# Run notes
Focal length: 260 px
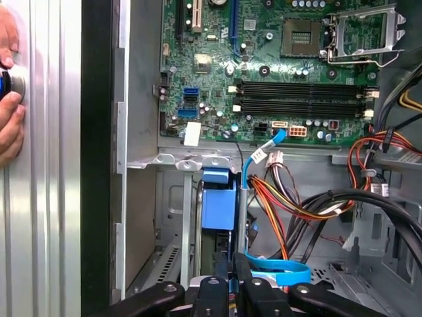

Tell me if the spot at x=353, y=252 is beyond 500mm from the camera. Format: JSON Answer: {"estimate": false}
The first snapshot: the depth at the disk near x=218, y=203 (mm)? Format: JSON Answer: {"estimate_mm": 169}
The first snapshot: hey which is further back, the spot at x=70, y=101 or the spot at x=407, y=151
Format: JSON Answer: {"estimate": "spot at x=70, y=101"}
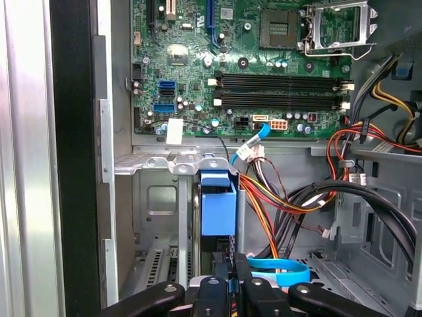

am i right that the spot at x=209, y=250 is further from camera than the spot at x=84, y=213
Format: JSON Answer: {"estimate": true}
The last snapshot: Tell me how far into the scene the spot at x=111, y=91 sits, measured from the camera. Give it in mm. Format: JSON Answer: {"estimate_mm": 137}
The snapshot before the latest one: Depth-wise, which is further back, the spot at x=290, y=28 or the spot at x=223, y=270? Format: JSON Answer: {"estimate": "spot at x=290, y=28"}
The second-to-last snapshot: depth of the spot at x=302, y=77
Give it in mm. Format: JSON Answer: {"estimate_mm": 292}
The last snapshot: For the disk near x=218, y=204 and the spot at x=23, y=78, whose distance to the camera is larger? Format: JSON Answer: {"estimate": "spot at x=23, y=78"}
